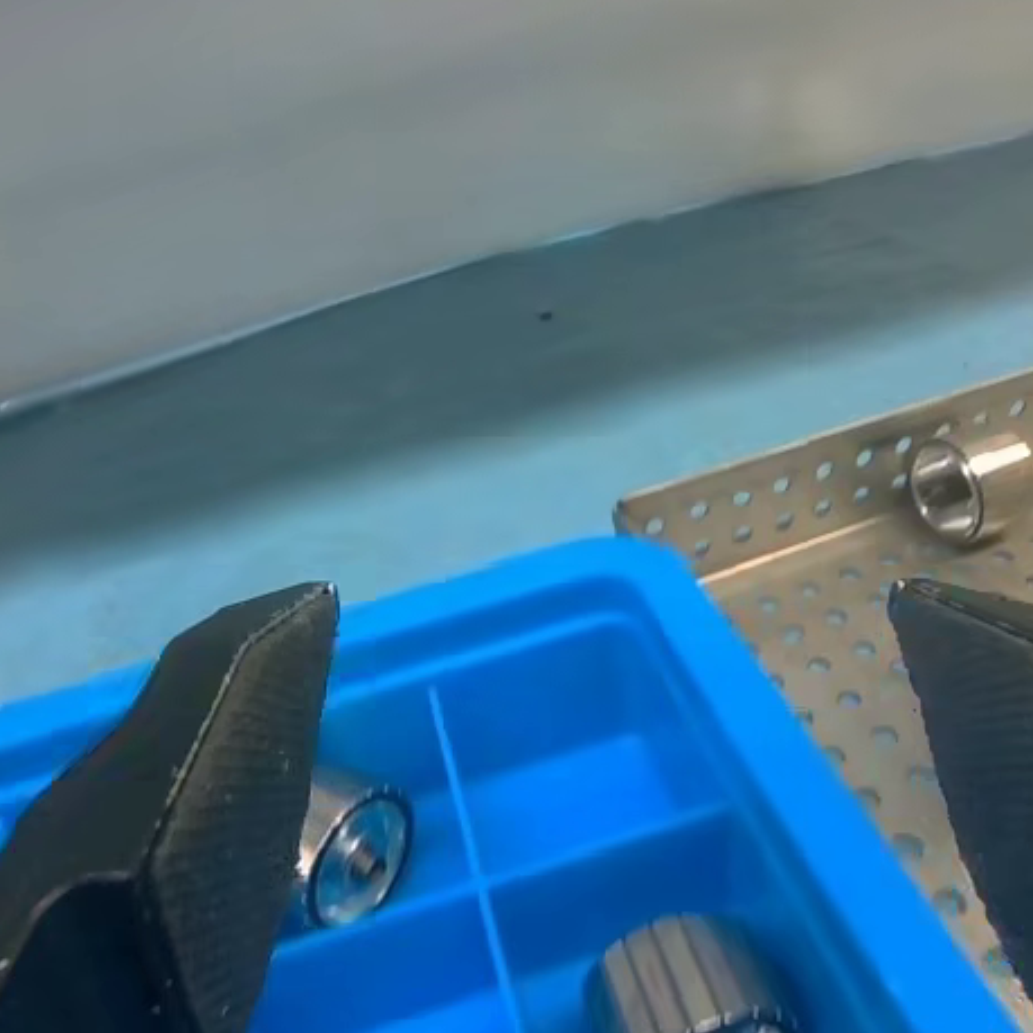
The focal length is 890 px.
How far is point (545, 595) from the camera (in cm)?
21.3
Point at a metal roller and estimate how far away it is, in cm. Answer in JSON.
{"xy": [683, 995], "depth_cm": 14.7}
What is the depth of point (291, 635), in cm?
8.9
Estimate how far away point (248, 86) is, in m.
0.446
